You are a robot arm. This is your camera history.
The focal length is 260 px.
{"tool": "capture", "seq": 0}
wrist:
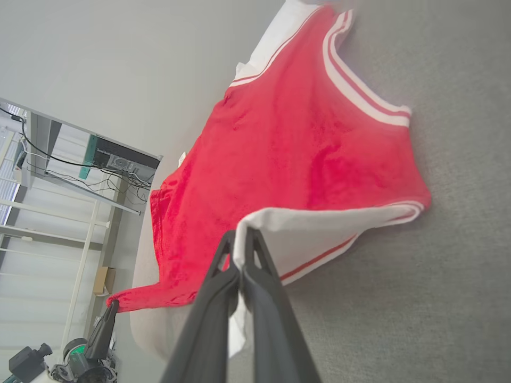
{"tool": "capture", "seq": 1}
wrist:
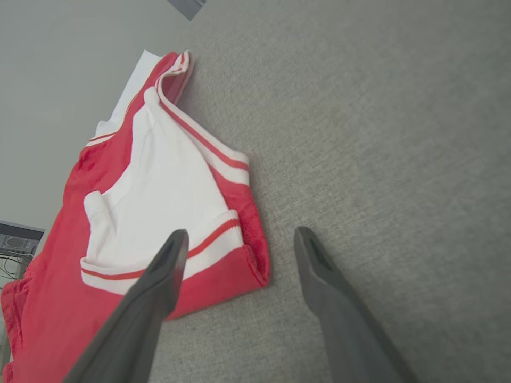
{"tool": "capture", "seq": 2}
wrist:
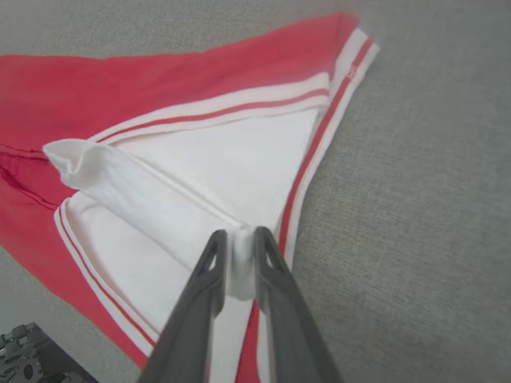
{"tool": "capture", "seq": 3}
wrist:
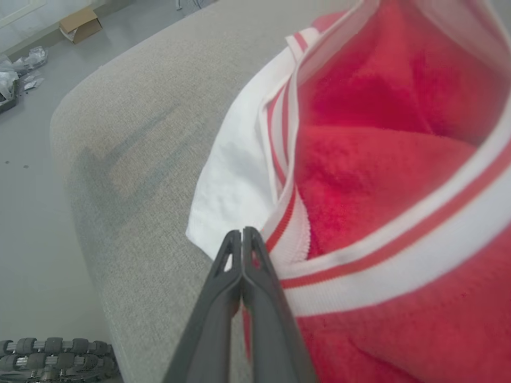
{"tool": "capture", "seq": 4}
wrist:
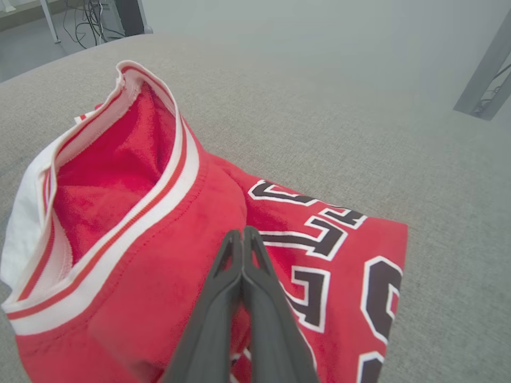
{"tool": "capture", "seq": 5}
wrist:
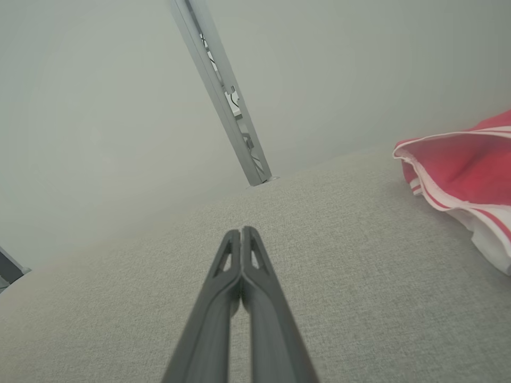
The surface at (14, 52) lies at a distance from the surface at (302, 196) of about 29.3 inches.
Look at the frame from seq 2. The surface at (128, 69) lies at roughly 6.3 inches from the camera.
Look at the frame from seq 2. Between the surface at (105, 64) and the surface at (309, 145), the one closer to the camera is the surface at (309, 145).
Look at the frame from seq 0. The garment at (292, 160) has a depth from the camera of 9.7 inches.
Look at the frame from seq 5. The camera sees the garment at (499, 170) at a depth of 8.1 inches.
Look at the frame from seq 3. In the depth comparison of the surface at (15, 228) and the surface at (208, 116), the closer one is the surface at (208, 116).
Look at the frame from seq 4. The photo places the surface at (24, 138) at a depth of 9.5 inches.
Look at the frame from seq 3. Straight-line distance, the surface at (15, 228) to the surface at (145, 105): 30.1 inches.
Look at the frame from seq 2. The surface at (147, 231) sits 5.0 inches from the camera.
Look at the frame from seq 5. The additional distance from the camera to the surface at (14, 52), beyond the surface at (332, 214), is 10.4 inches.
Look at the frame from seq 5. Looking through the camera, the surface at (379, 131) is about 25.7 inches away.
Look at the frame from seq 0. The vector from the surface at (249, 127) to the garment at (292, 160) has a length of 4.2 inches.
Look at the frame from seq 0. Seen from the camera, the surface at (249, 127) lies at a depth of 12.9 inches.
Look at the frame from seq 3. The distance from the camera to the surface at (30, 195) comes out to 30.3 inches.
